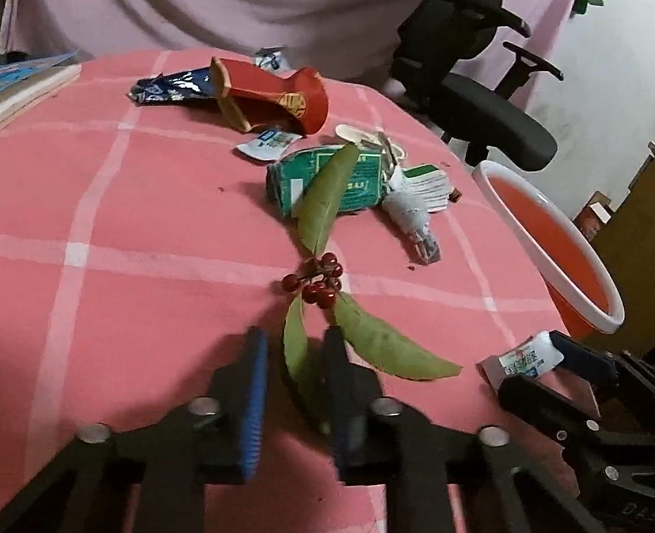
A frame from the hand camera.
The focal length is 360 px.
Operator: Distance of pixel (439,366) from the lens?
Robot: 134 mm.
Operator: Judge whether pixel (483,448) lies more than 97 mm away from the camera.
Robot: No.
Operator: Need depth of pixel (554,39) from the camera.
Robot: 935 mm.
